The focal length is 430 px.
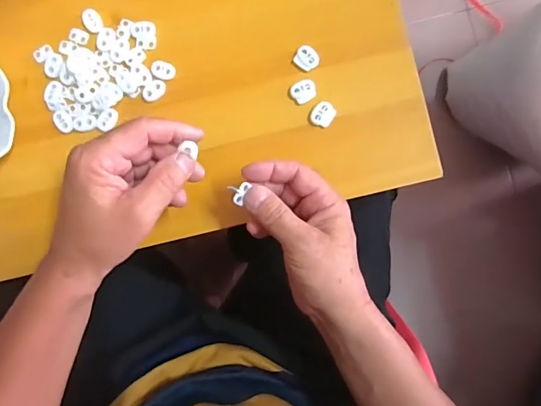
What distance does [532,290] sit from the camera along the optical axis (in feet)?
2.691

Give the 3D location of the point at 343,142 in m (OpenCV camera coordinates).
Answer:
(0.066, -0.054, 0.385)

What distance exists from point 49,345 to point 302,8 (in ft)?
1.152

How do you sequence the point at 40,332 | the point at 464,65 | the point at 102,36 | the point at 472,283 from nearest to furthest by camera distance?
the point at 40,332, the point at 102,36, the point at 464,65, the point at 472,283

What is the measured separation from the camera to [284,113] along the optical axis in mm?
394

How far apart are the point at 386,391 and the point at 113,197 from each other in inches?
9.75

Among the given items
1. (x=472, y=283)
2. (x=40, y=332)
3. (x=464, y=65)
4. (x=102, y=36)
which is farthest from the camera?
(x=472, y=283)

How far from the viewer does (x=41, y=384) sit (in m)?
0.320

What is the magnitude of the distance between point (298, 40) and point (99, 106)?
0.193 m

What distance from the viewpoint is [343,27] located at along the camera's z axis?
385 millimetres

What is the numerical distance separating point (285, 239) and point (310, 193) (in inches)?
1.71

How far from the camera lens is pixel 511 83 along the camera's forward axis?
28.05 inches

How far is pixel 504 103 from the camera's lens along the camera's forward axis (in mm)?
731

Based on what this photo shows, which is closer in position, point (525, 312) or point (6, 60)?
point (6, 60)

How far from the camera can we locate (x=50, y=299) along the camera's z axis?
0.300 meters

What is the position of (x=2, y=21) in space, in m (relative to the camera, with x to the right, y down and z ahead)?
(-0.257, -0.175, 0.411)

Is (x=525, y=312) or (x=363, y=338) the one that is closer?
(x=363, y=338)

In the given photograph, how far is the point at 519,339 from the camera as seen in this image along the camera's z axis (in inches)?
32.55

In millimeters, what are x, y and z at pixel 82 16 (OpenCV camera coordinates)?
(-176, -175, 402)

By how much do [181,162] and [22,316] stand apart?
15.4 cm

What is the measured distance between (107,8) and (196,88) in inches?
4.53

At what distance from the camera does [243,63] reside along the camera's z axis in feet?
1.309

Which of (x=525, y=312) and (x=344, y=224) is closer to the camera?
(x=344, y=224)
